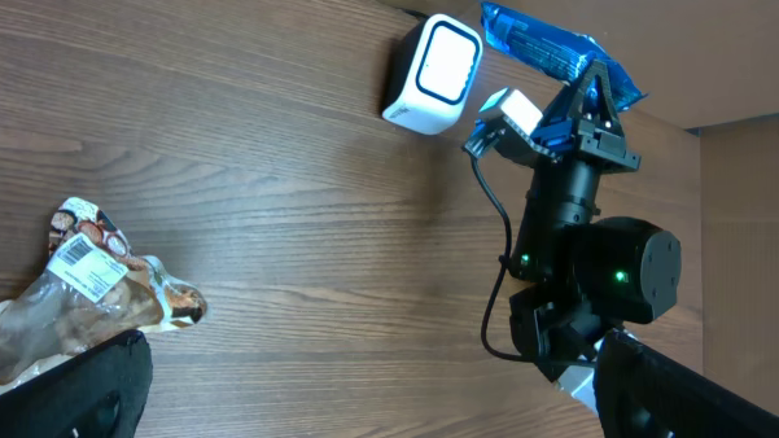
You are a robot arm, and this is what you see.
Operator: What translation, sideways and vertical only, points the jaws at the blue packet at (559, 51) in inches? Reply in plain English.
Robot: Slide 7.3 in to the right and 1.1 in up.
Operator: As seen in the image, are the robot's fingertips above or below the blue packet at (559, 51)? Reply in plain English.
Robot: In the image, the robot's fingertips are below the blue packet at (559, 51).
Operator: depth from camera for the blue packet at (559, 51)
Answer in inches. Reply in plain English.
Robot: Looks like 15.8 in.
